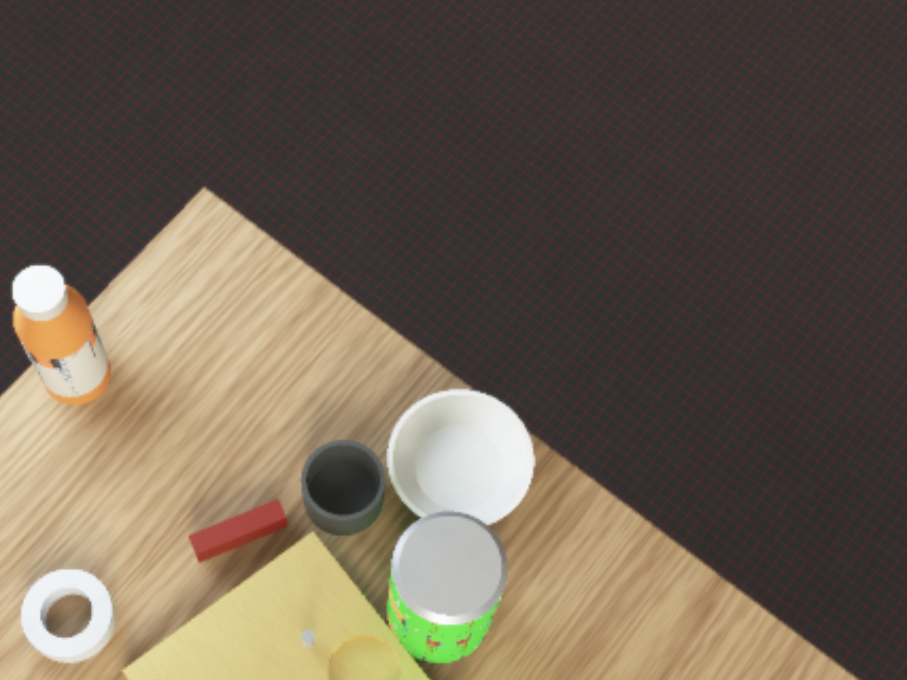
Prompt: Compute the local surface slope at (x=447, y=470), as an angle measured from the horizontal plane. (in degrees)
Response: 0 degrees

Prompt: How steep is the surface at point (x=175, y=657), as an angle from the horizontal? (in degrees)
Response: 0 degrees

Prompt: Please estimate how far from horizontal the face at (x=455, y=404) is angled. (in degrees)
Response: 51 degrees

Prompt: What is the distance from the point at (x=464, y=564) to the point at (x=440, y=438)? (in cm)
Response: 16 cm

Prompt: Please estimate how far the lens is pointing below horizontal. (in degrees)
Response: 67 degrees

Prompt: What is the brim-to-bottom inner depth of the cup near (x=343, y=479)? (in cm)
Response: 3 cm

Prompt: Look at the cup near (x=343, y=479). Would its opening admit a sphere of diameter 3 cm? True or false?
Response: True

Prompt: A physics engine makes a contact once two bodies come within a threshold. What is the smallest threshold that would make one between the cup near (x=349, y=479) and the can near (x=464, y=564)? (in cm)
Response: 4 cm

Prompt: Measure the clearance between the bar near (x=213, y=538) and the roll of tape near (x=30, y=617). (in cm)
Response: 6 cm

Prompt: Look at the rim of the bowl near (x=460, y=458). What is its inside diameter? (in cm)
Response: 9 cm

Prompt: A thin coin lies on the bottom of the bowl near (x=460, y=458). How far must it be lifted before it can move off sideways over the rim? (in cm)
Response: 2 cm

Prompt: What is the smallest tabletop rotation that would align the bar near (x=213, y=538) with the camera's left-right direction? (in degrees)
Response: 24 degrees

